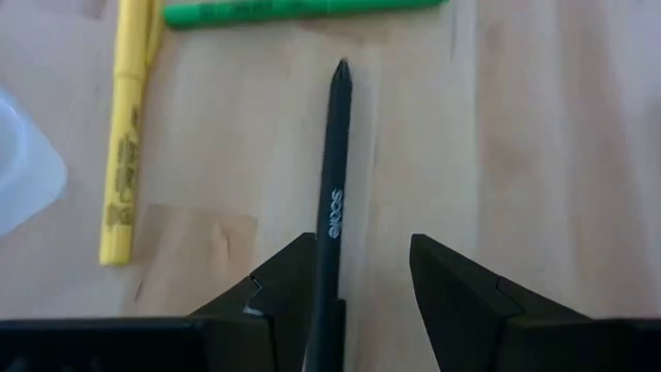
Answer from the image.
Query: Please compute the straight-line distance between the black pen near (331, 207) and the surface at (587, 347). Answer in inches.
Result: Around 3.8 in, point to point.
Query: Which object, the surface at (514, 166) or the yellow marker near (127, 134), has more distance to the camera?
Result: It's the surface at (514, 166).
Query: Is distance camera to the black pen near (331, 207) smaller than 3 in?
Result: no
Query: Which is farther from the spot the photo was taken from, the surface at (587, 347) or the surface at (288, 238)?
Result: The surface at (288, 238) is further away.
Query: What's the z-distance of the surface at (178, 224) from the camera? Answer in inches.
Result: 5.1 in.
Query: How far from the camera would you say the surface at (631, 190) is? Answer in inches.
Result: It's about 6.1 in away.
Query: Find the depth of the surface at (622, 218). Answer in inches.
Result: About 5.9 in from the camera.
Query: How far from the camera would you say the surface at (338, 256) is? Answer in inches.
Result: The surface at (338, 256) sits about 5.1 in away.
